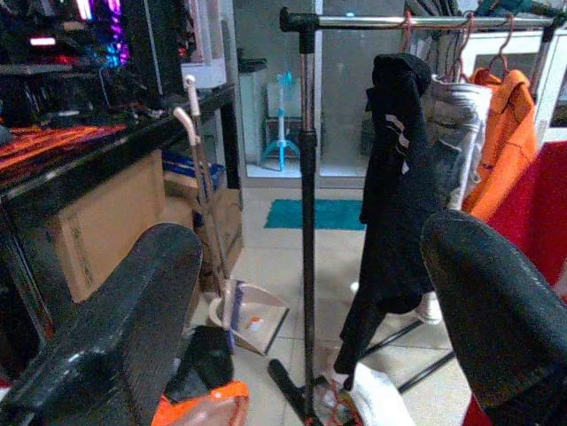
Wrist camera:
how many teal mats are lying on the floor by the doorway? just one
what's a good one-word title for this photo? clutter
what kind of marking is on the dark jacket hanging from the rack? it has small pale stripe-like marks on it.
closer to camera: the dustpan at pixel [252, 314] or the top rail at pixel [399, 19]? The top rail
